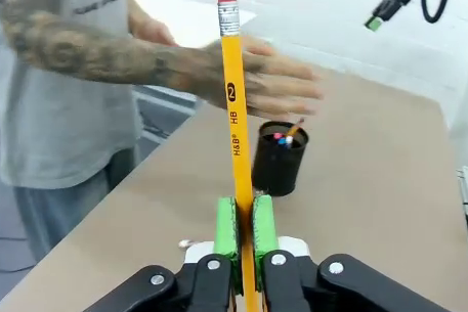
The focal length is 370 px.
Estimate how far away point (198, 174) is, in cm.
61.7
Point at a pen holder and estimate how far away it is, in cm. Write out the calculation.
Location: (277, 163)
Endpoints: (255, 154), (300, 162)
Apparent span = √((300 - 255)² + (162 - 154)²) = 46 px
Physical span ≈ 7.3 cm
Depth = focal length × physical span / apparent span = 370 × 7.3 / 46 = 58.7 cm
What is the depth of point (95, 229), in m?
0.48
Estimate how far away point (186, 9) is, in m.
1.48
